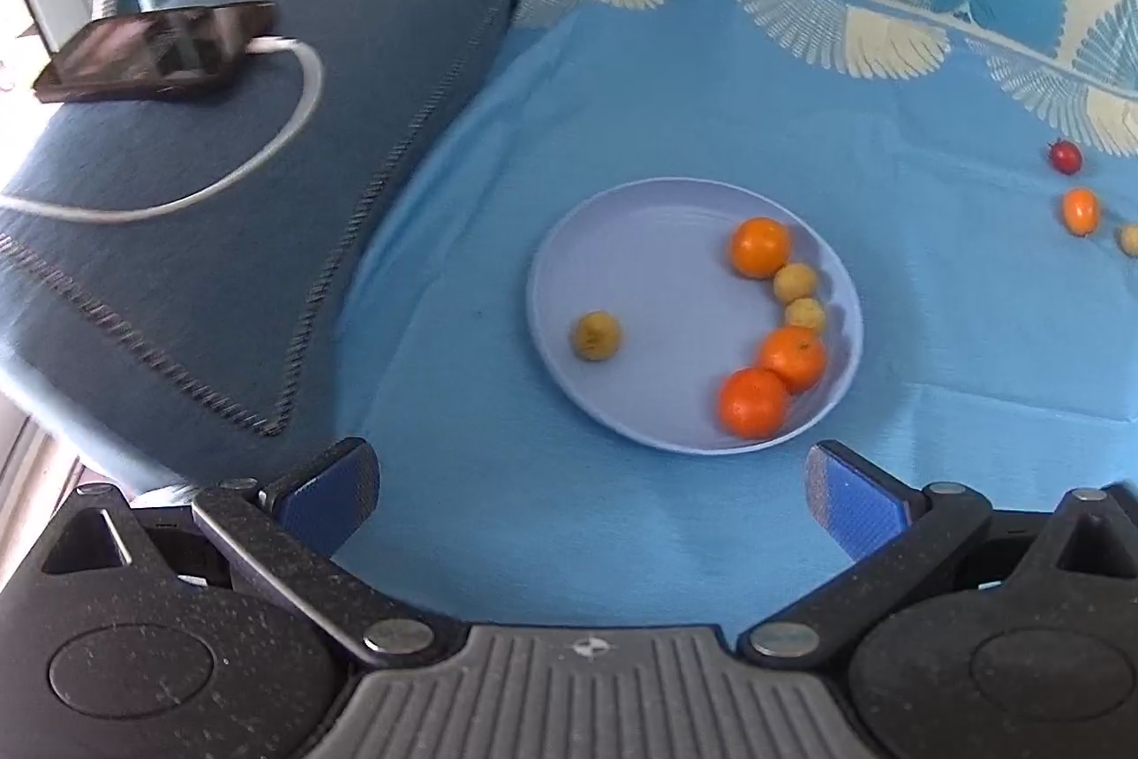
(1) Need depth of the golden-brown round fruit @ (597, 336) from the camera. In centimeters, please. A rough figure will do. Format: JSON
Solution: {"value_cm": 36}
(2) The pale blue plate @ (641, 252) width? In centimeters, please. A rough figure will do. Format: JSON
Solution: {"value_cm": 20}
(3) how far is it the phone @ (175, 52) to the pale blue plate @ (641, 252)
In centimeters, please. A rough figure will do. Format: JSON
Solution: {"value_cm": 30}
(4) Which of the pale blue plate @ (641, 252) and the phone @ (175, 52) is the camera farther from? Format: JSON
Solution: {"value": "pale blue plate"}
